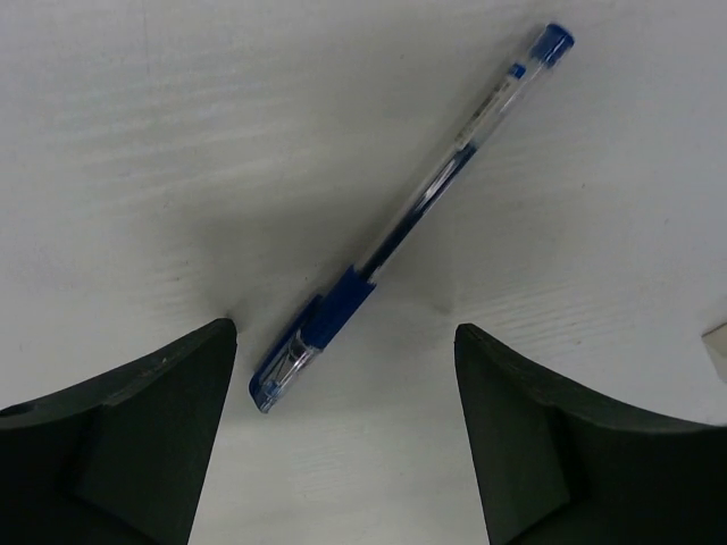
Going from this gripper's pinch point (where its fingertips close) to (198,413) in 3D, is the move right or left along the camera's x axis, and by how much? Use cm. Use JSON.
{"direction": "left", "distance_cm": 3.6}

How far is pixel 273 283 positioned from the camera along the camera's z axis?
0.141 m

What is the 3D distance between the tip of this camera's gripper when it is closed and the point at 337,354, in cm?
1.4

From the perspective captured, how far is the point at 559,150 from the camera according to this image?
12.7 centimetres

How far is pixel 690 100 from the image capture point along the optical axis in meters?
0.122

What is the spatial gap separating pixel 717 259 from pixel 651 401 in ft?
0.225

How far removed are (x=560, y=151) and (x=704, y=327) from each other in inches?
3.95

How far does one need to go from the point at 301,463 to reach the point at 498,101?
15.7cm

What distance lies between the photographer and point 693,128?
4.98 inches

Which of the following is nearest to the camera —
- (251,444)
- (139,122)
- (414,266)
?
(139,122)

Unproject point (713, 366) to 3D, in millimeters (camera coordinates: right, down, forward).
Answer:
(144, 35, 178)

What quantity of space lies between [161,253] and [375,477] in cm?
13.3

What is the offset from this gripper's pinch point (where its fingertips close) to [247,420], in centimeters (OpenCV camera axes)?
(-3.8, 3.8, 2.3)

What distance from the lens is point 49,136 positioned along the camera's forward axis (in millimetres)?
114

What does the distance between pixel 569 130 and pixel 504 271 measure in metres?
0.047

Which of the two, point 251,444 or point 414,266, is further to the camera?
point 251,444

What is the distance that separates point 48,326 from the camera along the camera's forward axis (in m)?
0.143

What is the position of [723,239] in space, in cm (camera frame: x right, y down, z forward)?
(12.2, -1.4, 14.7)

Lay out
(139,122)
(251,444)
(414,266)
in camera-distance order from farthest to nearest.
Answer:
(251,444), (414,266), (139,122)

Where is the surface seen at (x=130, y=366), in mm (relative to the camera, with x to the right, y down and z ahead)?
(-52, 20, 100)

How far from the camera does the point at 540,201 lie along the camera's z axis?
0.135 metres

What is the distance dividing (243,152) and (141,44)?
0.034 m

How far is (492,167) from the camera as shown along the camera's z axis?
12.8 centimetres

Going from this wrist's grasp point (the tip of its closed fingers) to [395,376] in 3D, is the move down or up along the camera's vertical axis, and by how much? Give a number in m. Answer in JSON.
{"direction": "down", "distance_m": 0.019}

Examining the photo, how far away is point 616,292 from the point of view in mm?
155

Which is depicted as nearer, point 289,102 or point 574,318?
point 289,102
